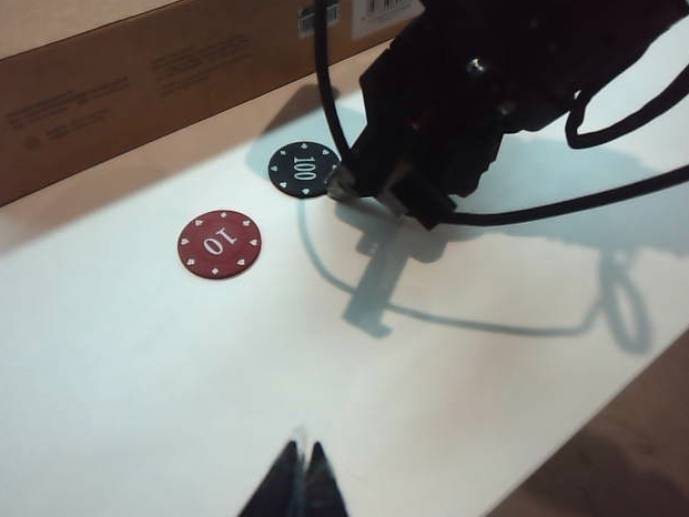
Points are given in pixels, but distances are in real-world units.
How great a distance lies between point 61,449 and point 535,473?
0.583 feet

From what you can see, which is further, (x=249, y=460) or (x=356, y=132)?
(x=356, y=132)

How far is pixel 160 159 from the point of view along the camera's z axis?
269 millimetres

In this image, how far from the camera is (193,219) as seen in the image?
24.7 cm

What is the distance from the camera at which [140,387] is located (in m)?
0.201

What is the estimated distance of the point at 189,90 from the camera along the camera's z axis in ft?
0.878

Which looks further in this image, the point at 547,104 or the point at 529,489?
the point at 529,489

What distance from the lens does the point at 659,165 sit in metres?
0.277

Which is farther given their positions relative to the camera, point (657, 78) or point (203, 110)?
point (657, 78)

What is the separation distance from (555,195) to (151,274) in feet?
0.670

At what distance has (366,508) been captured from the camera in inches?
7.04

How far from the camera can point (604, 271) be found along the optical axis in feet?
0.780

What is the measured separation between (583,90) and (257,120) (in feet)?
0.575

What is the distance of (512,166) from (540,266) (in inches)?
2.54

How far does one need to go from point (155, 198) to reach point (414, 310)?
5.50 inches

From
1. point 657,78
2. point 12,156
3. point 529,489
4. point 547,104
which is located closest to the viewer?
point 547,104

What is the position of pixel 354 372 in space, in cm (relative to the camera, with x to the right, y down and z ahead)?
(0.4, 4.7, 20.7)

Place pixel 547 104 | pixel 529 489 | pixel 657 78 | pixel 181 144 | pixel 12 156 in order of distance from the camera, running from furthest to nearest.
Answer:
1. pixel 657 78
2. pixel 181 144
3. pixel 12 156
4. pixel 529 489
5. pixel 547 104

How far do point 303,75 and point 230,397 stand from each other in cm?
20.0

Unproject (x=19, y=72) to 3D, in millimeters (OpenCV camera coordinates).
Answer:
(-136, -78, 213)

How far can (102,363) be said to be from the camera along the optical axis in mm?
206

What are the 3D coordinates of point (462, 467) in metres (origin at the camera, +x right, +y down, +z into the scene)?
(0.044, 0.078, 0.187)

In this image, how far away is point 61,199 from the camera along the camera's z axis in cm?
25.2
